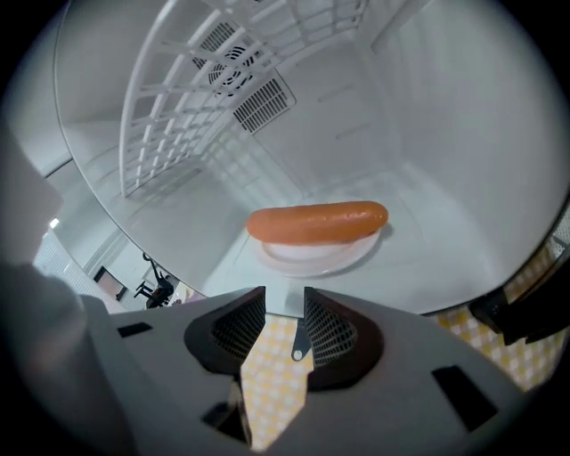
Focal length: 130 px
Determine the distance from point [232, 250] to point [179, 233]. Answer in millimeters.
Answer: approx 100 millimeters
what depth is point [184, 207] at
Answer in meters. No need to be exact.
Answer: It's 0.21 meters away.
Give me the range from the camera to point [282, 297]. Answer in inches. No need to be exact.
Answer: It's about 5 inches away.
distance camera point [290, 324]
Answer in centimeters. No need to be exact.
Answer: Close to 13 centimeters.
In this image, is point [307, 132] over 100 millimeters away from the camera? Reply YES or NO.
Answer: YES
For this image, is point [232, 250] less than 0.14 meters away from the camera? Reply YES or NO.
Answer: NO
